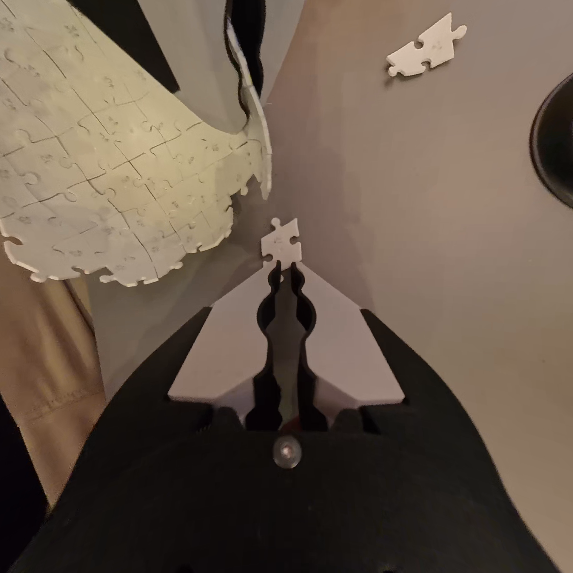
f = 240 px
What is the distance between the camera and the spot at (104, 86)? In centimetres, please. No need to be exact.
13 cm
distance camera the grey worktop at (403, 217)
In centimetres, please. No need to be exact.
15 cm
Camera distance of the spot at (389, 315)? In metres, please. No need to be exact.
0.14 m
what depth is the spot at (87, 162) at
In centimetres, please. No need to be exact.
14 cm
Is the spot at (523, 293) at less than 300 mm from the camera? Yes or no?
yes
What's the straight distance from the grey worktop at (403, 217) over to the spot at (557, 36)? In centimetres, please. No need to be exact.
13 cm
